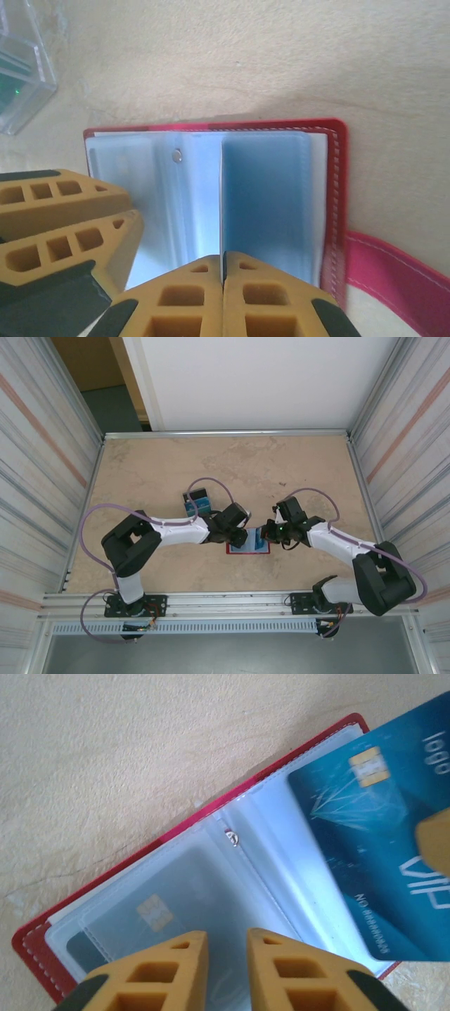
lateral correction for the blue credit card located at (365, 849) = Right.
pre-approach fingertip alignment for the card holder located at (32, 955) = Left: 6.5 centimetres; down: 0.3 centimetres.
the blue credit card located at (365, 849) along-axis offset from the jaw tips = 1.6 centimetres.
